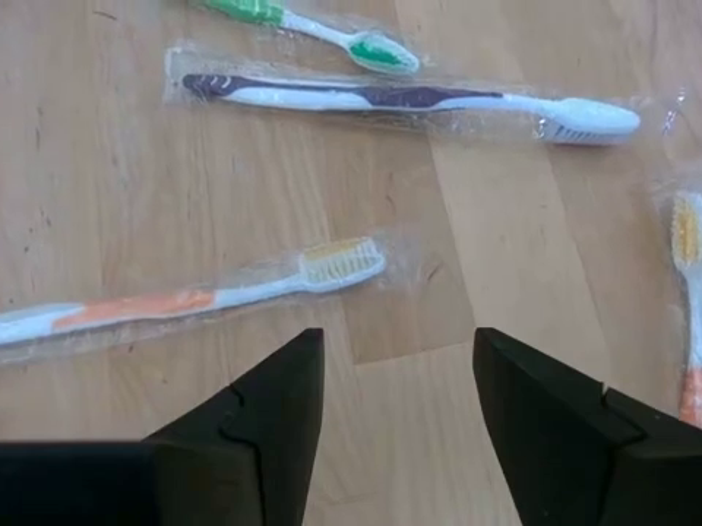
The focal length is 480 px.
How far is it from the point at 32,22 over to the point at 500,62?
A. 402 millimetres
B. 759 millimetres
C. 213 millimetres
C
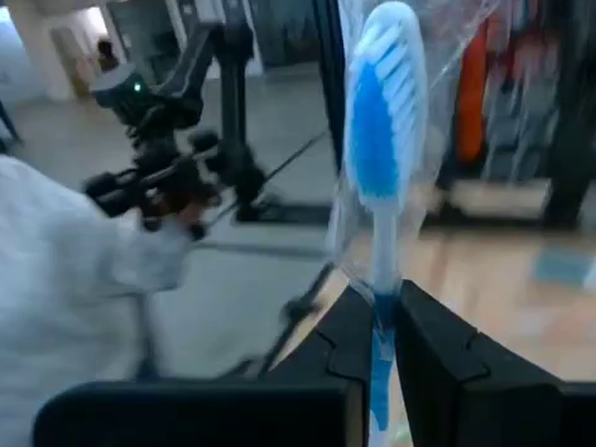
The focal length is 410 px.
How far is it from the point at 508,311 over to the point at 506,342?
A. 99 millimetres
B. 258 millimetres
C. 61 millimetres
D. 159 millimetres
C
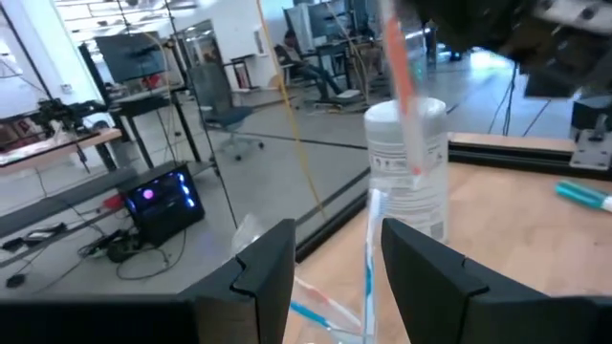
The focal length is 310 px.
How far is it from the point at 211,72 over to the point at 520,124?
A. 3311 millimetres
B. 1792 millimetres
A
